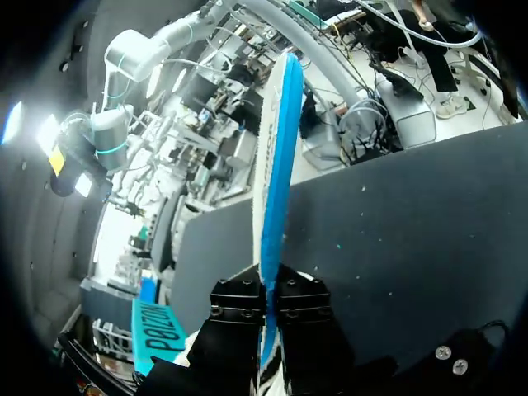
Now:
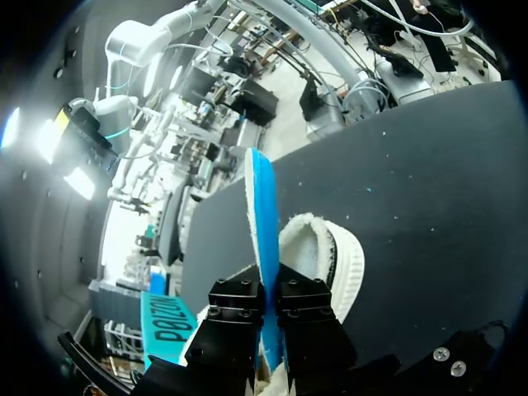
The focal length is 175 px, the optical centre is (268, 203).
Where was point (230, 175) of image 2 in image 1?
[226, 184]
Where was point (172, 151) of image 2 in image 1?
[171, 155]
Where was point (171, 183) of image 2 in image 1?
[167, 186]
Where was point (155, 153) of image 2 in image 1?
[153, 157]
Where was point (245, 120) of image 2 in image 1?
[244, 131]
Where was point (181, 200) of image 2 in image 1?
[175, 208]
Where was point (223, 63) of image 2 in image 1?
[227, 69]
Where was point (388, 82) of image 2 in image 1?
[388, 103]
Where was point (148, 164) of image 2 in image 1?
[146, 168]
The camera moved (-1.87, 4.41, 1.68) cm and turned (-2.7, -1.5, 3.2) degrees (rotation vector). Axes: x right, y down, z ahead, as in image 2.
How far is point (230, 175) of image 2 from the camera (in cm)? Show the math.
In image 1: (226, 184)
Lens distortion: small
Corrected for the turn = (226, 184) rotated by (2.7, 1.5, -3.2) degrees = (229, 178)
Parallax in y = 178 − 175 = 3 px, too small to triangulate
Depth by eye ≈ 227.2 cm
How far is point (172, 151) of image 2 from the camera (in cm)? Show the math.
In image 1: (171, 155)
Lens distortion: too large to triangulate
Depth by eye ≈ 309.4 cm
